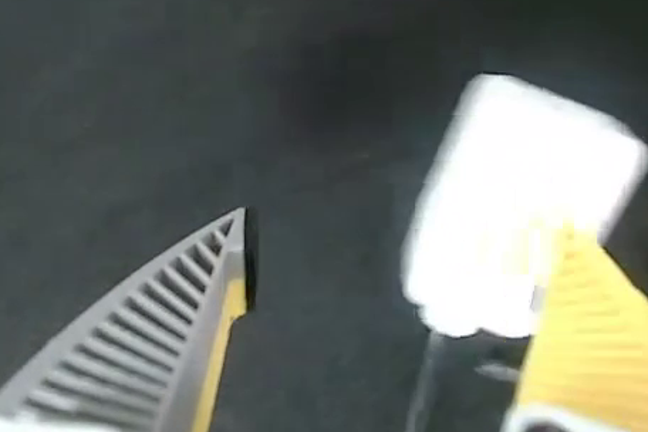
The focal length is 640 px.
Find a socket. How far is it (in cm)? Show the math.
Position in the image: (516, 195)
Edges: (469, 333), (568, 100)
Apparent size = √((568 - 469)² + (333 - 100)²) = 253 px
True size ≈ 5.5 cm
Distance = focal length · true size / apparent size = 640 · 5.5 / 253 = 13.9 cm
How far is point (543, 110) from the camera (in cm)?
13.5
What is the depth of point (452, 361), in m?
0.155
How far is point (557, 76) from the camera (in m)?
0.140
